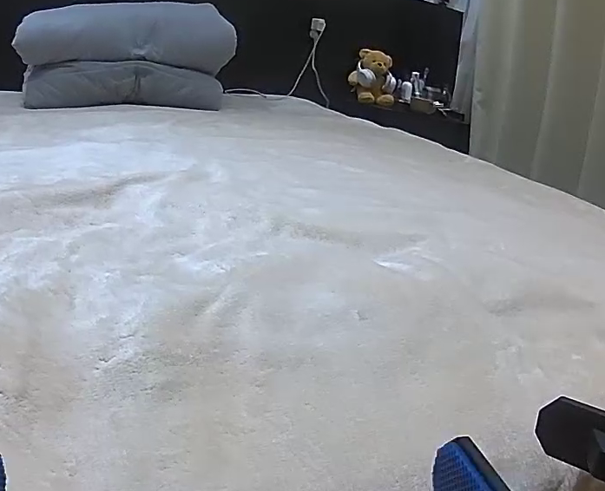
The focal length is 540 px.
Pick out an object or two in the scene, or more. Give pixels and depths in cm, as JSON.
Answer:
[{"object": "bed", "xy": [131, 286], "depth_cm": 33.4}, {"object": "folded grey quilt", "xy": [124, 55], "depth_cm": 148.3}, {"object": "teddy bear", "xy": [373, 75], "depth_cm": 223.5}]

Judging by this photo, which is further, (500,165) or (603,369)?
(500,165)

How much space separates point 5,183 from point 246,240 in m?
0.283

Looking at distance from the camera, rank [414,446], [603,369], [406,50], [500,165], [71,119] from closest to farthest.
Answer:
[414,446] → [603,369] → [71,119] → [500,165] → [406,50]

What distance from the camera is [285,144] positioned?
974mm

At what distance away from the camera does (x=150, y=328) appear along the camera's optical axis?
28.9cm

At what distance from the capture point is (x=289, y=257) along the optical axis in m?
0.419

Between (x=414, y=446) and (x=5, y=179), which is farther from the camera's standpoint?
(x=5, y=179)

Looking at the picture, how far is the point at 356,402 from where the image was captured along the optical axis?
0.913 ft

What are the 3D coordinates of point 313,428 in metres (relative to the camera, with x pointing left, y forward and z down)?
(-0.007, 0.256, 0.090)

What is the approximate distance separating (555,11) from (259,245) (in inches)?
76.55

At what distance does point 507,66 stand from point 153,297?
210.0 cm

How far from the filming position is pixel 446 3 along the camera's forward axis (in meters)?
2.412

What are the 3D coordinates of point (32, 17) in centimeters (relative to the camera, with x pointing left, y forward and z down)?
(78.6, 137.9, -72.0)

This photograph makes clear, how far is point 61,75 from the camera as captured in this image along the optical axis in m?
1.432

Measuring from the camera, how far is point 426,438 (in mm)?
265

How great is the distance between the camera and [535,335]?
378 mm

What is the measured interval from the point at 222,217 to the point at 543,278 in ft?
1.015
